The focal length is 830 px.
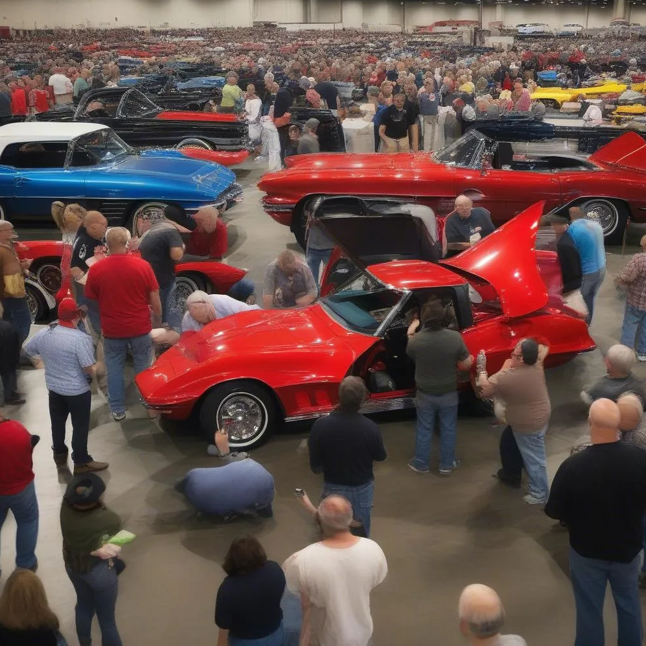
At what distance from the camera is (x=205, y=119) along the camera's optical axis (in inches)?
622

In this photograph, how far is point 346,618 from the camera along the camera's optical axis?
3719 mm

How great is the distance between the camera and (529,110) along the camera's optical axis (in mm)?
17816

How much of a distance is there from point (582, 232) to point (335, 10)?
37214 millimetres

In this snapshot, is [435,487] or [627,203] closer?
[435,487]

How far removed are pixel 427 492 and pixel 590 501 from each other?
2.21 metres

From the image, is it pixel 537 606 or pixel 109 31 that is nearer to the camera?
pixel 537 606

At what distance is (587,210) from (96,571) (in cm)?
926

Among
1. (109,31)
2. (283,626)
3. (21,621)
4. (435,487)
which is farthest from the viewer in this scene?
(109,31)

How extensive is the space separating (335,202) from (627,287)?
12.7ft

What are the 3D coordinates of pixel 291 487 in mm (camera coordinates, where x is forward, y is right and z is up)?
(6198, -234, -1236)

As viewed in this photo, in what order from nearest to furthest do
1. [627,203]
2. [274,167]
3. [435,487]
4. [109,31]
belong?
[435,487] < [627,203] < [274,167] < [109,31]

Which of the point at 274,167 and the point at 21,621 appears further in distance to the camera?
the point at 274,167

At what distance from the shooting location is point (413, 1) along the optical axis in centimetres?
5002

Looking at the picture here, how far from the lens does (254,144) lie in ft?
54.7

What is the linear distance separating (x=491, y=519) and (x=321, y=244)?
438 centimetres

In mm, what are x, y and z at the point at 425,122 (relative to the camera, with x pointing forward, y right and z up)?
(16895, 2095, 4097)

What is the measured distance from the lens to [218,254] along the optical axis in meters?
9.67

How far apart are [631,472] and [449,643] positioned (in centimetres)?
148

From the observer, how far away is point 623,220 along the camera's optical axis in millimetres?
11539

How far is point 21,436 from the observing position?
4.78 metres

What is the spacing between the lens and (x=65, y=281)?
320 inches

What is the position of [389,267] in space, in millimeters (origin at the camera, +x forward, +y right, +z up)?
(7266, 587, 490)
